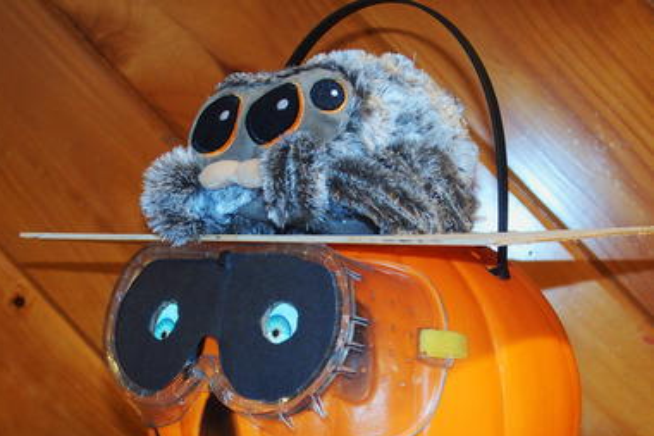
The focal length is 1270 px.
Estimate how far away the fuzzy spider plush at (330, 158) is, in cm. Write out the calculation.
Edge pixels: (144, 173), (478, 160)
True size ≈ 15.9 cm
Size in the image = √((478 - 144)² + (173 - 160)²) = 334 px
Distance = focal length × true size / size in the image = 1270 × 15.9 / 334 = 60.5 cm
